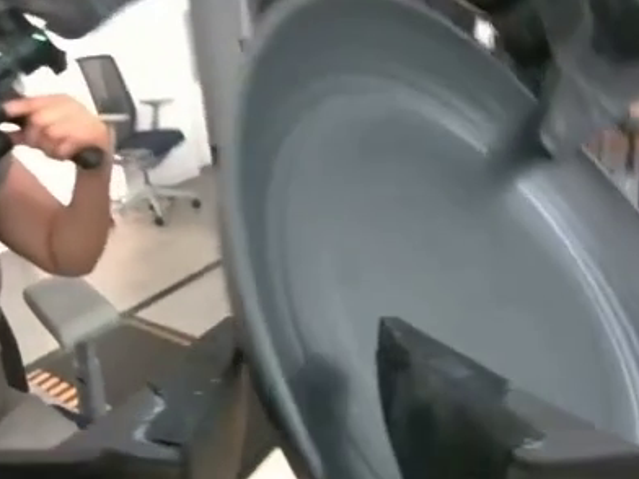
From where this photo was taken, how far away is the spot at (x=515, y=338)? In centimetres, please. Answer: Looks like 17.4 centimetres.
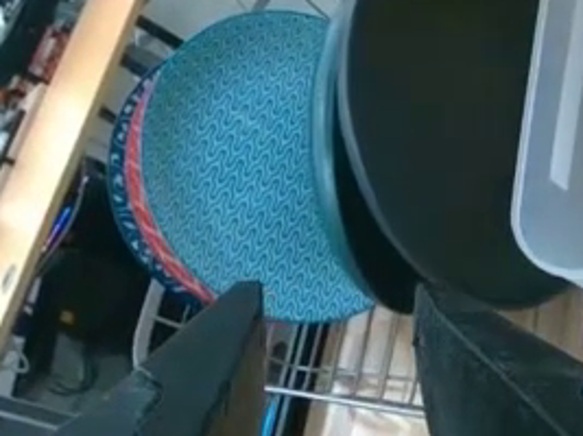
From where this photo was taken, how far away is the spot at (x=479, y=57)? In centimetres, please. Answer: Looks like 34.6 centimetres.
